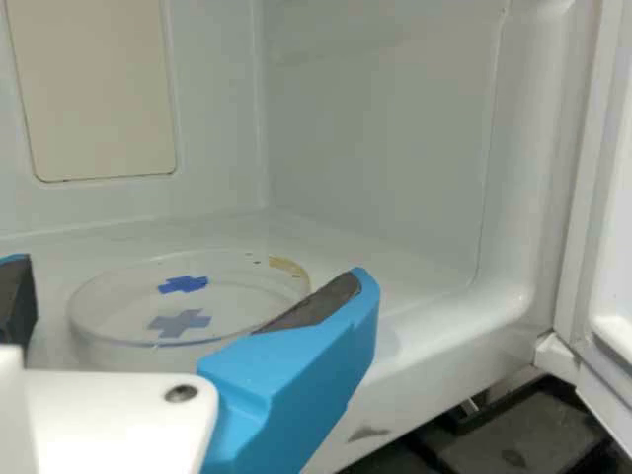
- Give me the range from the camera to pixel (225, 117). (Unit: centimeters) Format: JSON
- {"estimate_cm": 38}
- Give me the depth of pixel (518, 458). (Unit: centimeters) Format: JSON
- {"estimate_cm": 18}
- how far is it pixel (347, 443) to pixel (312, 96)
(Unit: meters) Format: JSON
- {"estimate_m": 0.26}
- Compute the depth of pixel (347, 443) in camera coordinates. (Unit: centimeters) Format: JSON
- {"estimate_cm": 15}
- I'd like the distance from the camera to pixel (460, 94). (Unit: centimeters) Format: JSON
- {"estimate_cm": 22}
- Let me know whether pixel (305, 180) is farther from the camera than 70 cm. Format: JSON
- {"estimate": false}
